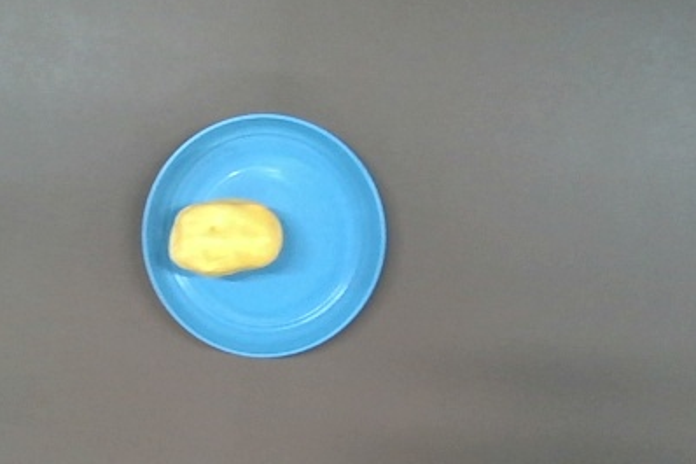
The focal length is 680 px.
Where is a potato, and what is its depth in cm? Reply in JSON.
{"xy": [221, 237], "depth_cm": 52.6}
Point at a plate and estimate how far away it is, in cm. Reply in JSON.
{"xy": [278, 161], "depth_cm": 56.2}
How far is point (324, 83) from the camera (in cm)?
54.9
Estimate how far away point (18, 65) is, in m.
0.561
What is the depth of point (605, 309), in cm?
57.6
